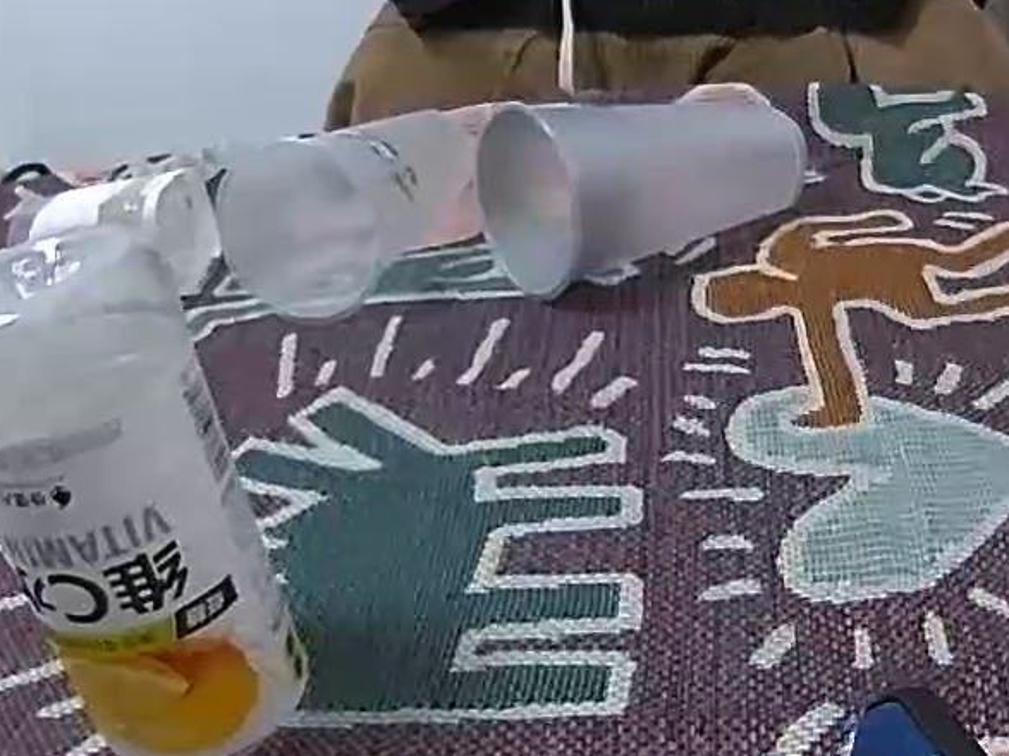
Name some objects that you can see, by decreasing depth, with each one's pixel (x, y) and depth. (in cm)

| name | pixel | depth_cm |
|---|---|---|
| clear plastic cup | [308, 225] | 48.7 |
| clear plastic cup | [569, 193] | 42.6 |

